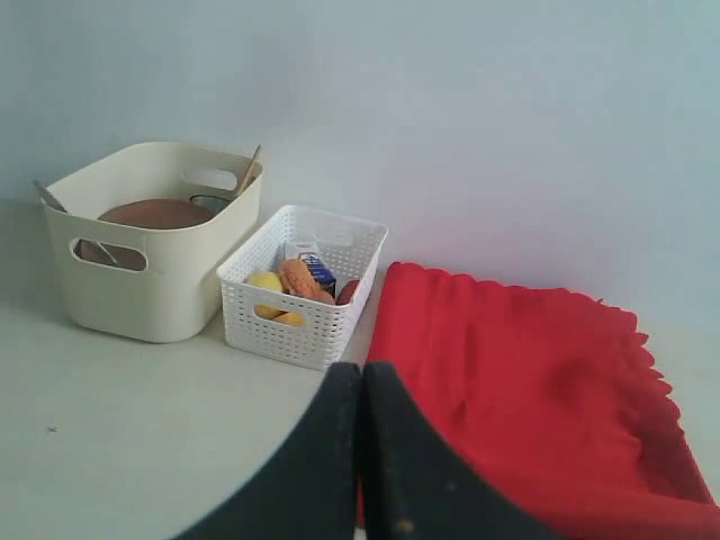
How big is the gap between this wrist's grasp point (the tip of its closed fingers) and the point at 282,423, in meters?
0.421

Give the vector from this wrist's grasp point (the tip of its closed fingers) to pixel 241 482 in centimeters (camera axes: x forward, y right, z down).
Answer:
(33.3, -9.6, 15.6)

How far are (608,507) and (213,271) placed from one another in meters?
0.417

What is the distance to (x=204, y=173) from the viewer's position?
75.4 cm

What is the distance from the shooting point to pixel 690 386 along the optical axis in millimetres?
647

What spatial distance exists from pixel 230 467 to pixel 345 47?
0.469 metres

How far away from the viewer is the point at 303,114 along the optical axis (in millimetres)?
703

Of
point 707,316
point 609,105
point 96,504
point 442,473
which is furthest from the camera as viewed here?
point 707,316

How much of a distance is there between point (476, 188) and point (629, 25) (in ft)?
0.791

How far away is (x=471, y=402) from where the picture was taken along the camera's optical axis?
1.808 ft

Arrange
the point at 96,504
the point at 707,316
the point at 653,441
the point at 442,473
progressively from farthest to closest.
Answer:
the point at 707,316, the point at 653,441, the point at 96,504, the point at 442,473

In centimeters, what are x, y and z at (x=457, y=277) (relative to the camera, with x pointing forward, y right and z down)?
(75.9, 13.6, 3.9)

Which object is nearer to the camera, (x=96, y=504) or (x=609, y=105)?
(x=96, y=504)

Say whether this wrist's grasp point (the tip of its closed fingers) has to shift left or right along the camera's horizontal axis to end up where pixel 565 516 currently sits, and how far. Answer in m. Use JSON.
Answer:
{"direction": "right", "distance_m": 0.153}

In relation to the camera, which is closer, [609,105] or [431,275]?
[609,105]

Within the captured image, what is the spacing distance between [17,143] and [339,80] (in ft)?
1.583

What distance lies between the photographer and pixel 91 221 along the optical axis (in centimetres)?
53.1

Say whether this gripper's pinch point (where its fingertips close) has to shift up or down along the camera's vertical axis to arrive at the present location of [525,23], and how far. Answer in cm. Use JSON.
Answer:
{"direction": "up", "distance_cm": 28.0}

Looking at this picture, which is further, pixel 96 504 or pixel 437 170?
pixel 437 170

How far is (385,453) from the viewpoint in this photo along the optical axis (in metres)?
0.080

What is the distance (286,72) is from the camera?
0.681 m

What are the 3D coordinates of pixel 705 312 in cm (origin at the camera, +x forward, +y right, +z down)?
(74.6, 46.4, 8.5)

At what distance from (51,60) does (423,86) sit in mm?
484

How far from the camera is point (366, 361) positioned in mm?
589

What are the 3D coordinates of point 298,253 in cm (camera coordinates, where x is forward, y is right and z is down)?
(70.2, -7.5, 0.6)

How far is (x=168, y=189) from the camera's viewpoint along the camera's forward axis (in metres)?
0.747

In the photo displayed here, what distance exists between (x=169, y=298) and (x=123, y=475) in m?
0.175
